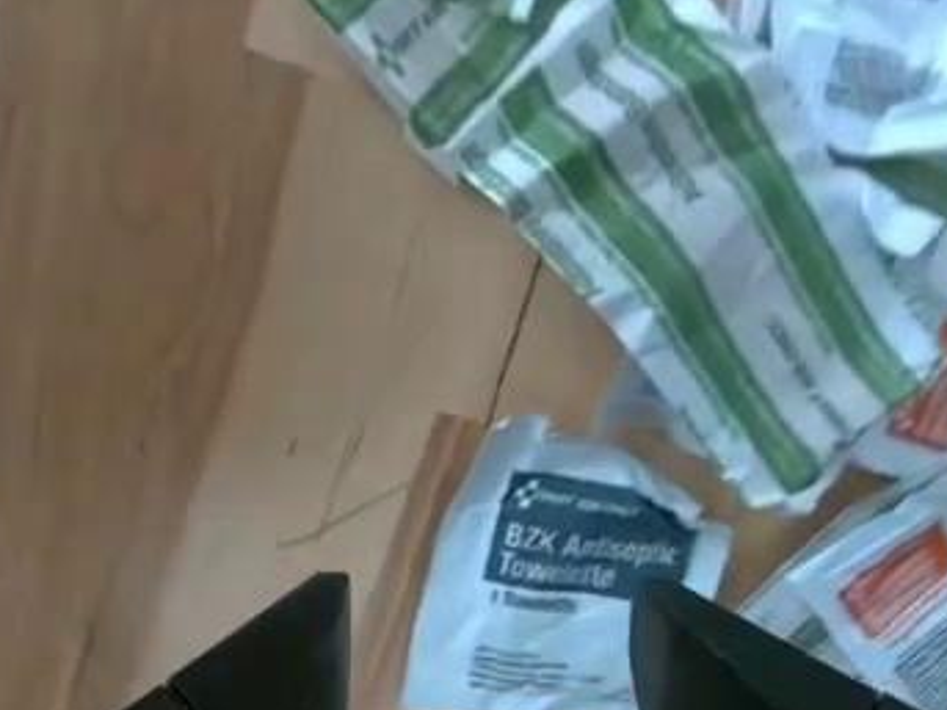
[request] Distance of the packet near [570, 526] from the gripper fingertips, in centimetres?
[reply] 4.2
